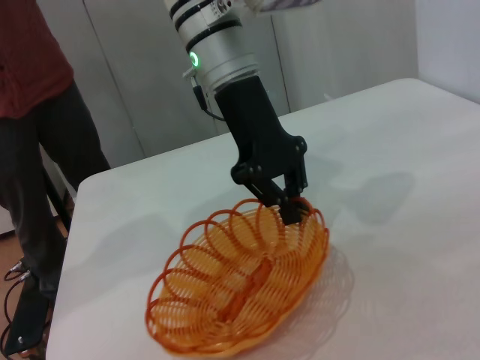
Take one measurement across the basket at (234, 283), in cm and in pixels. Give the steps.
Actual size ≈ 18.4 cm
Edge pixels: (163, 346), (308, 202)
Size in pixels = sqrt((308 - 163)^2 + (346 - 202)^2) = 204 px
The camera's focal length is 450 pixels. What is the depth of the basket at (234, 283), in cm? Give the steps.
Depth = focal length * actual size / size in pixels = 450 * 18.4 / 204 = 40.6 cm
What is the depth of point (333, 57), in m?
1.31
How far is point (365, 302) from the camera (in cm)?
39.9
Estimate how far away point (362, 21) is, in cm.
106.3
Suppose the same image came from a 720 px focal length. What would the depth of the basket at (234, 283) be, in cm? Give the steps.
Depth = focal length * actual size / size in pixels = 720 * 18.4 / 204 = 64.9 cm
